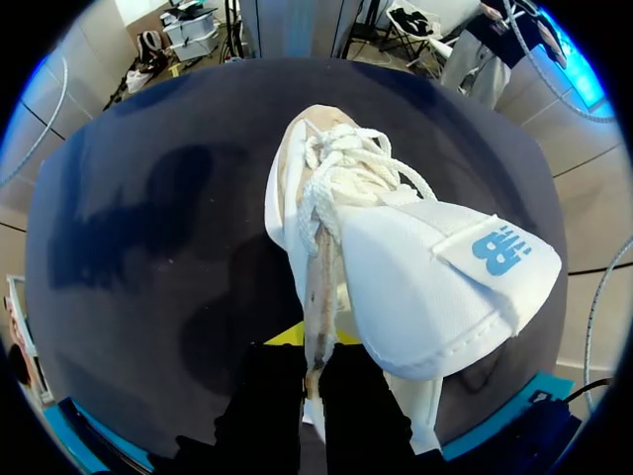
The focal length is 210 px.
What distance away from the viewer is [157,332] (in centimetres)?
16.3

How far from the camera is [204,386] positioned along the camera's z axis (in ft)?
0.52

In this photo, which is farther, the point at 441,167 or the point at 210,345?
the point at 441,167

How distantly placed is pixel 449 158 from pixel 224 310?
32.5 centimetres

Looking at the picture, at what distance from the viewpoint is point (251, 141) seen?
0.664ft

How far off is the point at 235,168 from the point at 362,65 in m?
0.26

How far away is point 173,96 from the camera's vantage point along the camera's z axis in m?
0.20

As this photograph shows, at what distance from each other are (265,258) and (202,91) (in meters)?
0.26

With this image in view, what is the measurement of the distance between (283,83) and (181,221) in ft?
0.71

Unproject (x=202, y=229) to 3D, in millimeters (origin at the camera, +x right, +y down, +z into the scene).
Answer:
(-110, -13, 184)

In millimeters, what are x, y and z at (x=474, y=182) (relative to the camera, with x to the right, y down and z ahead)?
(228, -85, 225)

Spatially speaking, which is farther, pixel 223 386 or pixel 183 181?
pixel 183 181

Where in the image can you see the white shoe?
[396, 267]

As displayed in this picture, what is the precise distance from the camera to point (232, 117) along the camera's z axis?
0.21 meters

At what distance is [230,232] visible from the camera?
7.33 inches

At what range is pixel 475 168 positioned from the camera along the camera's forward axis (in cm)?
23.0

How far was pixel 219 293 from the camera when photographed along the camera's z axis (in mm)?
177
